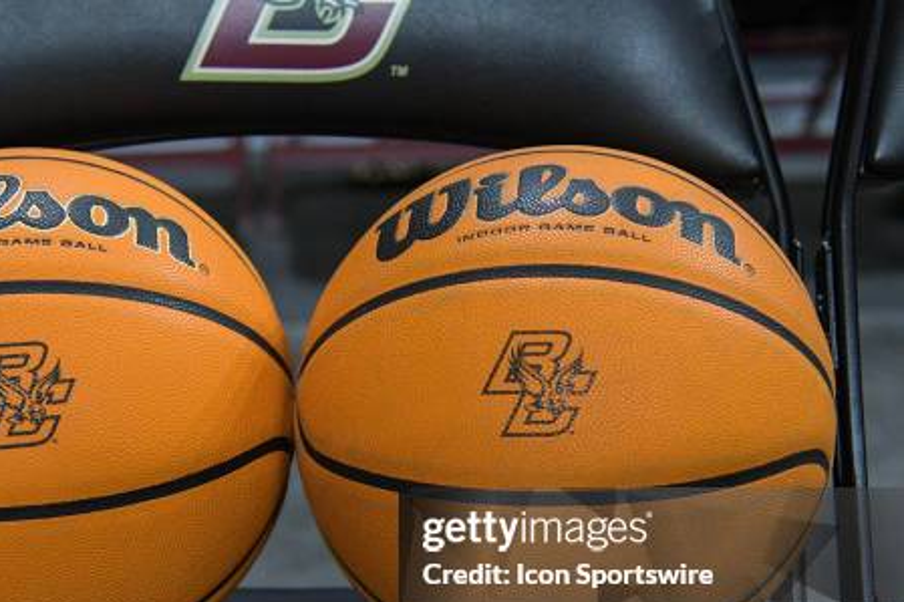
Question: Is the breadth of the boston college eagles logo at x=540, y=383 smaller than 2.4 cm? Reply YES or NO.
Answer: NO.

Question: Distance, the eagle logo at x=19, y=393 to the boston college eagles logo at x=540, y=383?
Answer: Around 22.4 cm, point to point.

